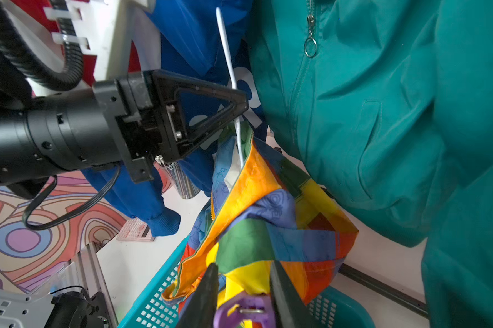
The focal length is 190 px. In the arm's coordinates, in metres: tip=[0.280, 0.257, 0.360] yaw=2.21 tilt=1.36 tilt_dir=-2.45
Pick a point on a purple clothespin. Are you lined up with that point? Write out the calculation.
Purple clothespin: pixel (255, 303)
Going straight down, the gripper lands at: (252, 287)
Error right in the picture ≈ 0.001 m
Error up in the picture ≈ -0.008 m
Picture right, in the arm's axes = (cos(yaw), sin(yaw)) = (cos(2.21), sin(2.21)) = (-0.597, 0.803)
Picture up, in the arm's axes = (-sin(yaw), cos(yaw)) = (-0.803, -0.597)
Move = error right · picture right + error up · picture up = 0.001 · (-0.597, 0.803) + (-0.008) · (-0.803, -0.597) = (0.006, 0.006) m
New position = tip + move = (0.280, 0.257) + (0.006, 0.006) = (0.286, 0.263) m
Length of the move = √(0.006² + 0.006²) = 0.008 m
Lined up (within 0.02 m)? 0.008 < 0.02, so yes
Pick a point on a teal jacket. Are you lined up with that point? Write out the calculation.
Teal jacket: pixel (394, 113)
Going straight down, the gripper lands at: (252, 287)
Error right in the picture ≈ 0.121 m
Error up in the picture ≈ 0.096 m
Picture right, in the arm's axes = (cos(yaw), sin(yaw)) = (cos(2.21), sin(2.21)) = (-0.597, 0.803)
Picture up, in the arm's axes = (-sin(yaw), cos(yaw)) = (-0.803, -0.597)
Move = error right · picture right + error up · picture up = 0.121 · (-0.597, 0.803) + 0.096 · (-0.803, -0.597) = (-0.149, 0.040) m
New position = tip + move = (0.280, 0.257) + (-0.149, 0.040) = (0.131, 0.297) m
Length of the move = √((-0.149)² + 0.040²) = 0.154 m
Lined up (within 0.02 m)? 0.154 ≥ 0.02, so no
